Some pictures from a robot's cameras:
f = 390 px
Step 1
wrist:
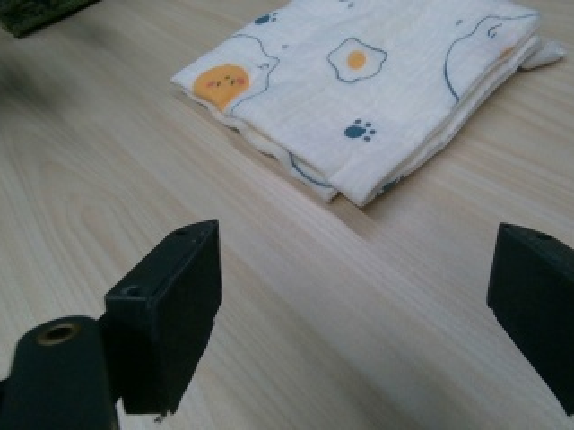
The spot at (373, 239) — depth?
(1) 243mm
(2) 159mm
2
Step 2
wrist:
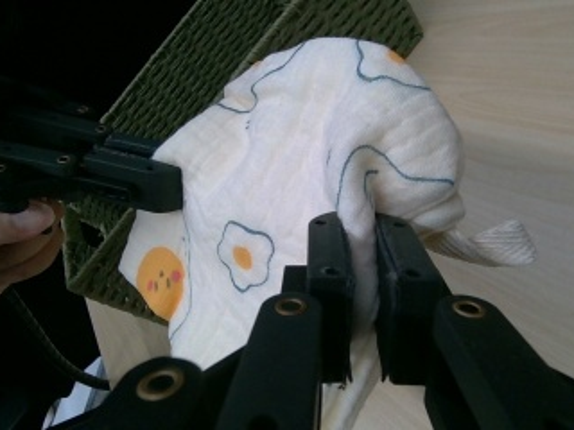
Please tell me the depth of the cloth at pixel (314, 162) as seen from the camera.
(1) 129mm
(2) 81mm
1
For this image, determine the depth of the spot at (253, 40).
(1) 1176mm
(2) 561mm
2
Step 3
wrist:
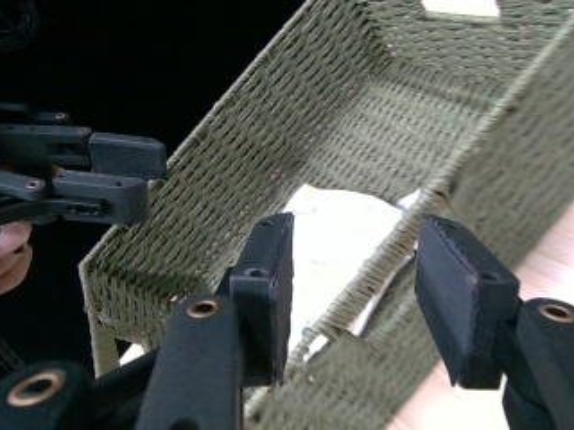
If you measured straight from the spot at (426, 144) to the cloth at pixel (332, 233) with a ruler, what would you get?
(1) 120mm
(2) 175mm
1
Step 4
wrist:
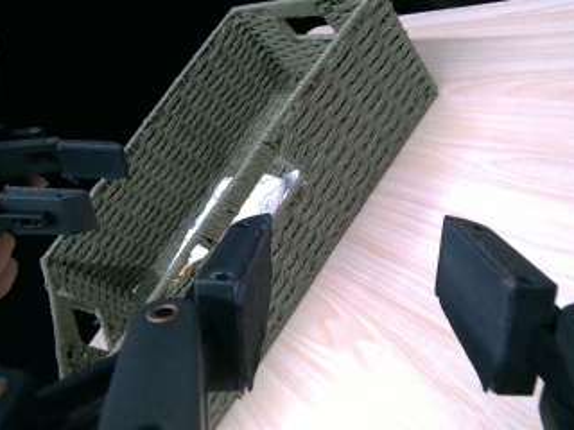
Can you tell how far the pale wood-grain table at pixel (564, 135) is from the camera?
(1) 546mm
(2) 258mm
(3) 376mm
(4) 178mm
2
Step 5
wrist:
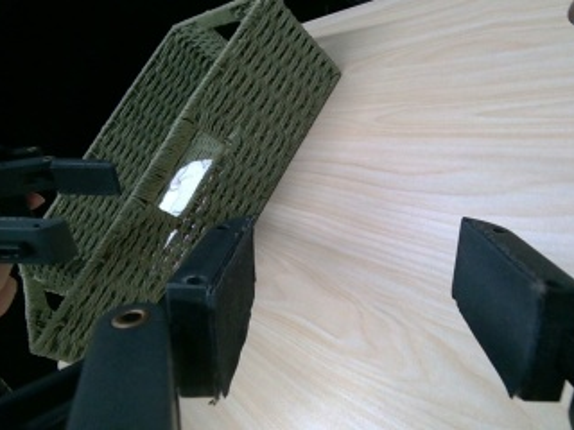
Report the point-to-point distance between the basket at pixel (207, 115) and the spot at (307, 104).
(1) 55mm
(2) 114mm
2
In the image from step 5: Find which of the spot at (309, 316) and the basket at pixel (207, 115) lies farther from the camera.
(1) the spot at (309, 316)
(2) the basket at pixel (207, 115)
2
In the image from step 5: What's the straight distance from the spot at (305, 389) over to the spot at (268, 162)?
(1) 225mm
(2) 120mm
1
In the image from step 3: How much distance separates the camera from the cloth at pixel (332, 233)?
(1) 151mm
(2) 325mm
2
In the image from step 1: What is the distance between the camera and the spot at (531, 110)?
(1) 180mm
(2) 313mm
1
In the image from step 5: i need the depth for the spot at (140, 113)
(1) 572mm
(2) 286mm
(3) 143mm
1
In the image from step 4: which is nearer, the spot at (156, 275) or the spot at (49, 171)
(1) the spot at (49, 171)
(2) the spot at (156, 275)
1
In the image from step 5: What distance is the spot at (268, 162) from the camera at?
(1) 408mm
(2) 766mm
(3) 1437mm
1
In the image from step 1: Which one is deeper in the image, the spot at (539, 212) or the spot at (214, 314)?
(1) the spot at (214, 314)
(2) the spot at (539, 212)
2
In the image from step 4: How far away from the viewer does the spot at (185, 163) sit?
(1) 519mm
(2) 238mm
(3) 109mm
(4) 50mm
1
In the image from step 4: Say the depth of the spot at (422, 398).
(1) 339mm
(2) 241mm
2
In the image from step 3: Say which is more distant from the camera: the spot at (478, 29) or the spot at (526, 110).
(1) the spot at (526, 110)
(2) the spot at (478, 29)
2
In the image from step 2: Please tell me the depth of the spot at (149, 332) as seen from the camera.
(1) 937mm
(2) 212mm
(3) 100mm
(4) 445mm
4
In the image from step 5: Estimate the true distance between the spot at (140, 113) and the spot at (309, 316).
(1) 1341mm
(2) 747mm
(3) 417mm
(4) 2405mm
3
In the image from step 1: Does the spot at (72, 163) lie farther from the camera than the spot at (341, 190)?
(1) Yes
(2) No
1
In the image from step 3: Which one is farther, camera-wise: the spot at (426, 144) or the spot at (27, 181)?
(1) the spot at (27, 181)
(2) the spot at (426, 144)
2
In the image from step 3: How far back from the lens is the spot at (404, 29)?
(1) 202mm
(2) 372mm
2
